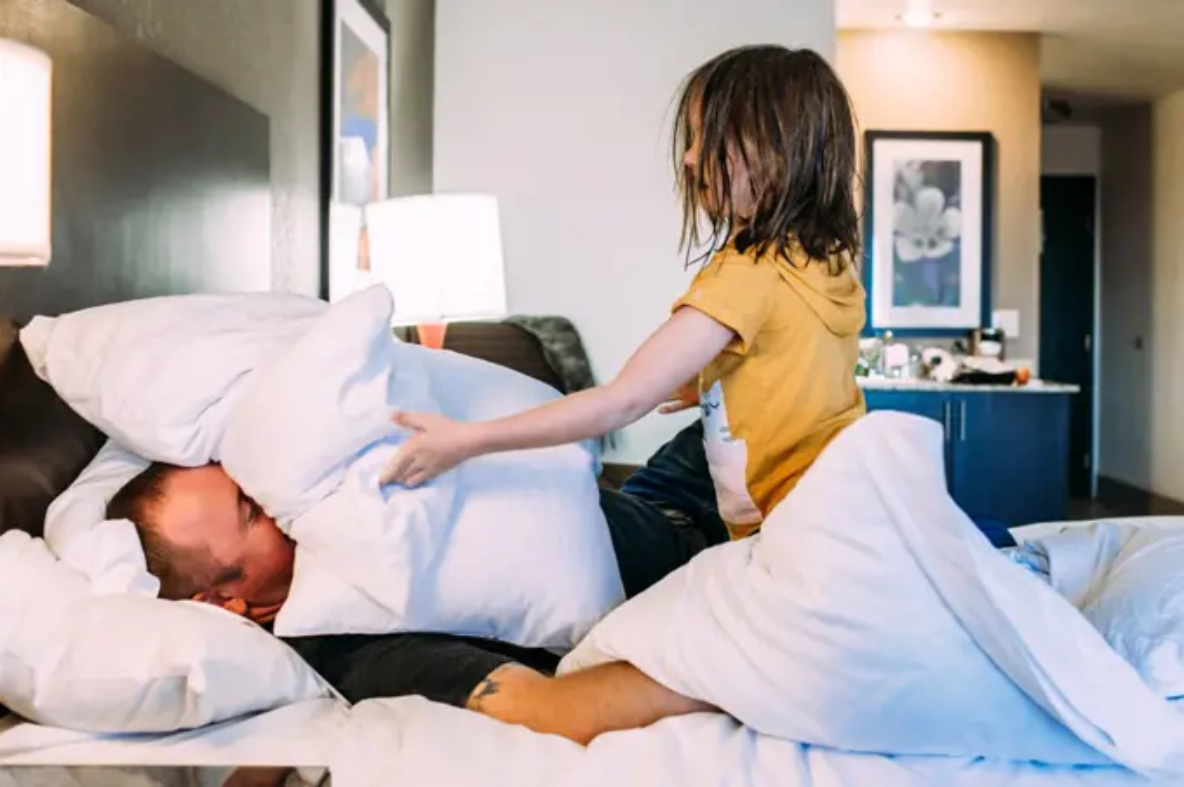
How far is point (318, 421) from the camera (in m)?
1.203
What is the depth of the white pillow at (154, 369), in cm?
124.2
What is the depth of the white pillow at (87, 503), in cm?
117.6
